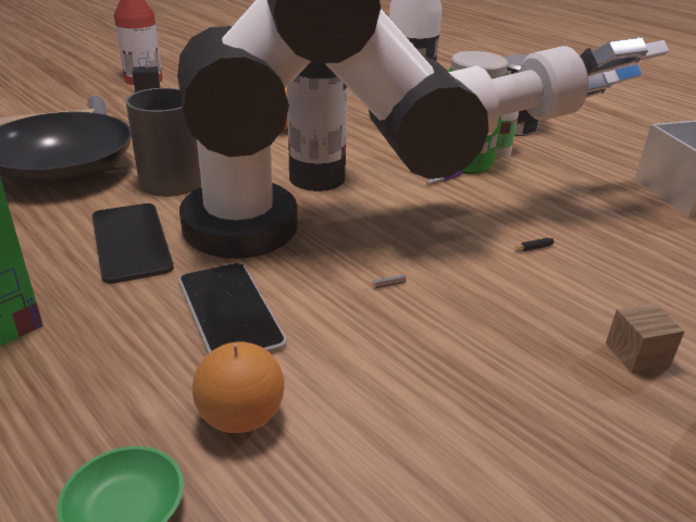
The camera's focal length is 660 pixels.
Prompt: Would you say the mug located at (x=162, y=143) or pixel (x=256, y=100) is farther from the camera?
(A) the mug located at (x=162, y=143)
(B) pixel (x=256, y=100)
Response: A

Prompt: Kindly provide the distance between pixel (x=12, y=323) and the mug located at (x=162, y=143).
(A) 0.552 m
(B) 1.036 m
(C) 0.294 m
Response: C

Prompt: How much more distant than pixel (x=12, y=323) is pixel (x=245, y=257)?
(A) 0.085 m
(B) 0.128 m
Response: B

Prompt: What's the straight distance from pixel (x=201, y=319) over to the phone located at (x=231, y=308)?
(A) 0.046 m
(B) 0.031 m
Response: B

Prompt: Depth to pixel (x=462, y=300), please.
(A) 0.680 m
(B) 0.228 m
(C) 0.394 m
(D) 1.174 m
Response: A

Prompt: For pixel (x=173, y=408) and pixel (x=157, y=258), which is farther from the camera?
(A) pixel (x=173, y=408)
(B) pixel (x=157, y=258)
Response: B

